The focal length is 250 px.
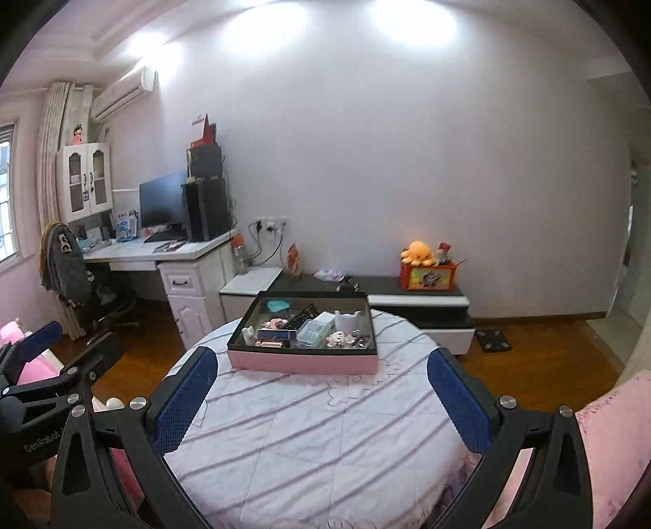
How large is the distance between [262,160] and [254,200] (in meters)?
0.28

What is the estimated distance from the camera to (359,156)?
1.40 m

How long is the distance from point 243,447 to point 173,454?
0.385 ft

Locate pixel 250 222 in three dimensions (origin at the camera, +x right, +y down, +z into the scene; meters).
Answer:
(-0.487, -0.391, 1.661)

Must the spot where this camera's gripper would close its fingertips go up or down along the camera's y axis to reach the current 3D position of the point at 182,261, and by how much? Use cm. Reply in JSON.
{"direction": "up", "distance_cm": 13.2}

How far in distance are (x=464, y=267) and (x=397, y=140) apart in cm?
97.0

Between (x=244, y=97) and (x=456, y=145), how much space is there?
4.713ft

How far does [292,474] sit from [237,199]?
1662 mm

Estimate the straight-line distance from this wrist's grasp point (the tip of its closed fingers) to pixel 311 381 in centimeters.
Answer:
33.6

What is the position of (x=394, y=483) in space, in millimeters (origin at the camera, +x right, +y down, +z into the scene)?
(94, 262, 232)

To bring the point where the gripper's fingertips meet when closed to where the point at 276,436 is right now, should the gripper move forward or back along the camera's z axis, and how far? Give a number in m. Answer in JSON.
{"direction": "forward", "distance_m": 0.187}

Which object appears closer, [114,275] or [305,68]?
[305,68]

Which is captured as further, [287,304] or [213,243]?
[213,243]

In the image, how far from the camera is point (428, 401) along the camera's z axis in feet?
1.18

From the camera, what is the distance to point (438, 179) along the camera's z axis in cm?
137.3

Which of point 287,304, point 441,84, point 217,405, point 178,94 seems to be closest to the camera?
point 217,405

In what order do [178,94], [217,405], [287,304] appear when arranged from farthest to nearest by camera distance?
[178,94]
[287,304]
[217,405]

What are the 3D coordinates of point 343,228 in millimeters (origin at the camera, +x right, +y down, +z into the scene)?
(147, -326, 1596)

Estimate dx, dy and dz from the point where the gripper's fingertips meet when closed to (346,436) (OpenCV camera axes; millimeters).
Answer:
(36, 194, 186)

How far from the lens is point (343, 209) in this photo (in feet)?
5.08

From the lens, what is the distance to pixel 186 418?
7.5 cm

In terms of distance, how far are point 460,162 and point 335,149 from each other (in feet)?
2.67

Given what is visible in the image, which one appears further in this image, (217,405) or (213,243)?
(213,243)

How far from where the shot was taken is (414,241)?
1.55m

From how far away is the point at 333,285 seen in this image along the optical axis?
1.53 m

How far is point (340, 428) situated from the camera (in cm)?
33.1

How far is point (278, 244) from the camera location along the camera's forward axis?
5.539ft
